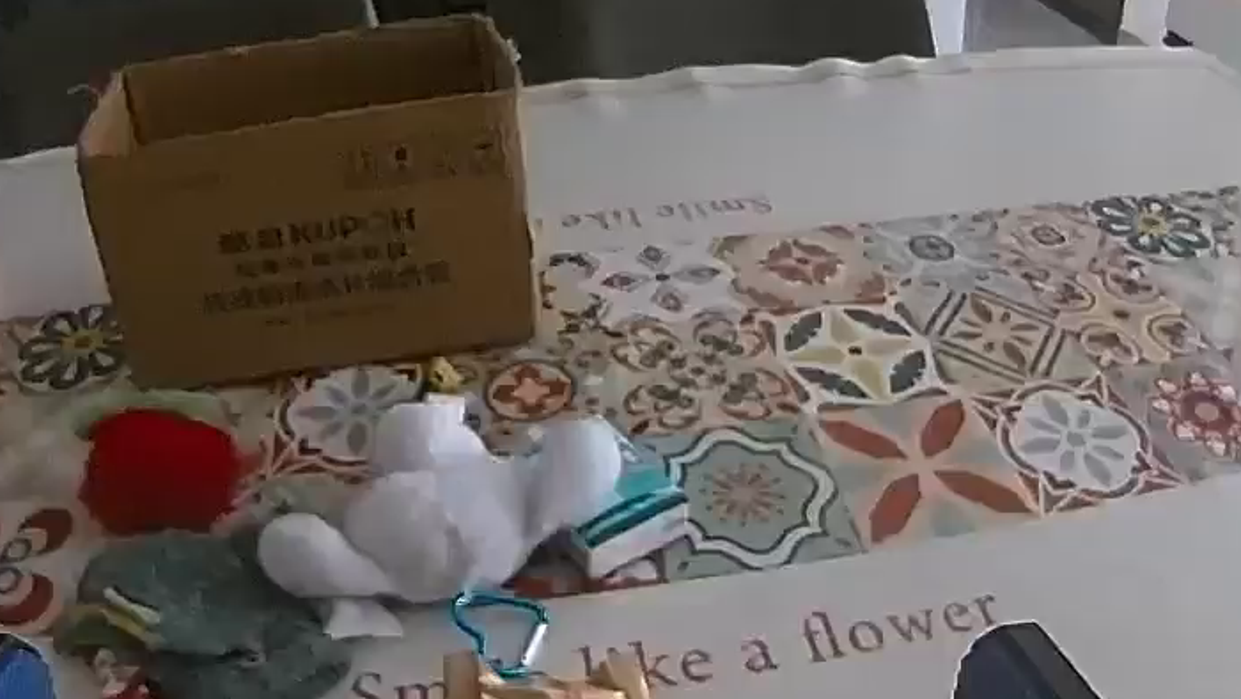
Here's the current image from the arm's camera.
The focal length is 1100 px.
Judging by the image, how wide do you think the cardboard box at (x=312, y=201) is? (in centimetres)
Approximately 22.7 cm.
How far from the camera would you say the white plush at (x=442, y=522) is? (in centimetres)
It's about 44.2 cm away.
